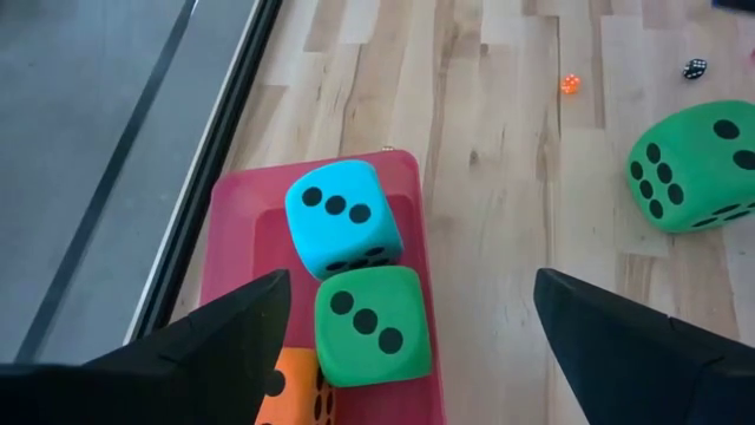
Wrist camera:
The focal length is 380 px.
The width across the green die seen at (371, 319) works out to 8 cm.
